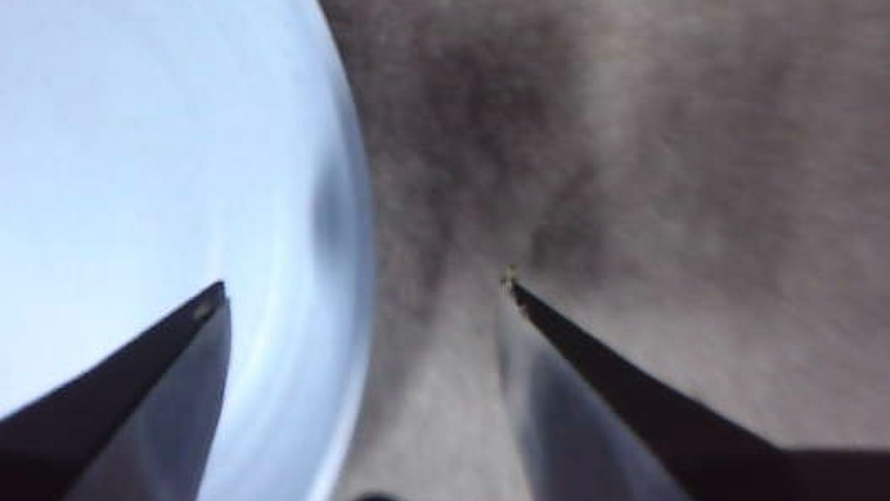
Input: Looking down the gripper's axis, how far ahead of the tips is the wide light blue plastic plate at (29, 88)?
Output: 60 millimetres.
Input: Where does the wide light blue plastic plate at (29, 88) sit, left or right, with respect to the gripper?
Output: Left.
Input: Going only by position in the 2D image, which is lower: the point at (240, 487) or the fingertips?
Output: The point at (240, 487).
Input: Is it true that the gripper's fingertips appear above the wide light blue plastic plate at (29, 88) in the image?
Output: No.
